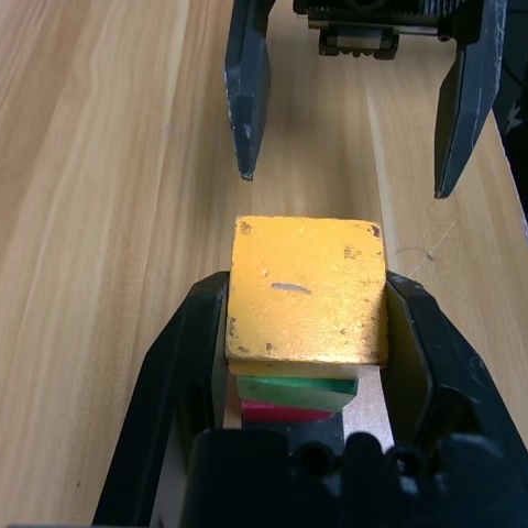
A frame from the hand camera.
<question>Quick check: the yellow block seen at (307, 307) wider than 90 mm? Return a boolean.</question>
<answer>false</answer>
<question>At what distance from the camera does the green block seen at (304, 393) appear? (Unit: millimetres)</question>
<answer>130</answer>
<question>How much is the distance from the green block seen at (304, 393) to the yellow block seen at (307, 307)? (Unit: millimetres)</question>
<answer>37</answer>
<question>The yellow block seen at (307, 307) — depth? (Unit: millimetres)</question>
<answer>106</answer>
